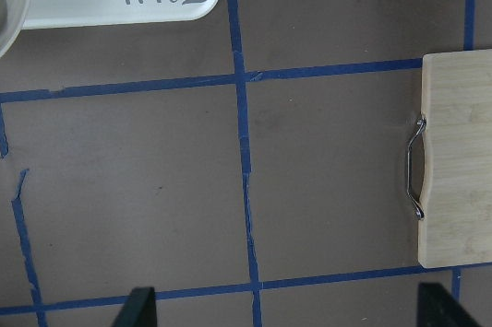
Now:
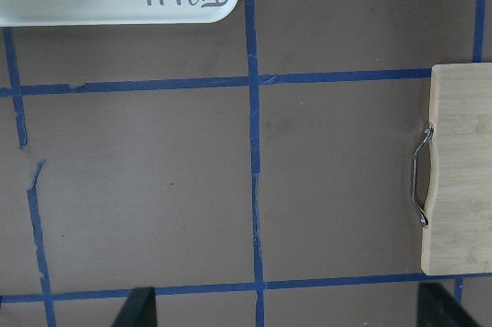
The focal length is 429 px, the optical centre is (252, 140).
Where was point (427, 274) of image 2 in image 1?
[425, 266]
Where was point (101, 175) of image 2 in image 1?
[87, 182]
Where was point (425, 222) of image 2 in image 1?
[420, 215]
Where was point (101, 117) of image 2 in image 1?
[83, 122]
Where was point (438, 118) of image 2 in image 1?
[430, 109]
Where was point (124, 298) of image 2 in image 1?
[118, 304]
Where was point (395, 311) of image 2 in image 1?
[393, 305]
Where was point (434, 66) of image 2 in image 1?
[425, 56]
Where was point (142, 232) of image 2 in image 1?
[133, 238]
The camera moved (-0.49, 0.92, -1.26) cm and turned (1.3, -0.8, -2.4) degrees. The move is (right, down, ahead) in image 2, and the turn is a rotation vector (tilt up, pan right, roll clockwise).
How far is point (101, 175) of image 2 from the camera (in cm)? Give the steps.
Same point in image 1: (87, 182)
Lens distortion: small
With the camera's turn undone = (87, 182) rotated by (-1.3, 0.8, 2.4) degrees = (92, 185)
Disparity in y = 185 − 175 = 10 px
Pixels from centre = 185 − 140 = 45 px
Depth = (focal length × move down − pixels from centre × move ahead) ÷ disparity = (429 × 0.92 − 45 × (-1.26)) ÷ 10 = (394.68 − (-56.7)) ÷ 10 = 451.38 ÷ 10 = 45.1 cm
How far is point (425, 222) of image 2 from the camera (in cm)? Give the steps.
Same point in image 1: (420, 215)
Lens distortion: small
With the camera's turn undone = (420, 215) rotated by (-1.3, 0.8, 2.4) degrees = (424, 233)
Disparity in y = 233 − 222 = 11 px
Pixels from centre = 233 − 140 = 93 px
Depth = (focal length × move down − pixels from centre × move ahead) ÷ disparity = (429 × 0.92 − 93 × (-1.26)) ÷ 11 = (394.68 − (-117.18)) ÷ 11 = 511.86 ÷ 11 = 46.5 cm
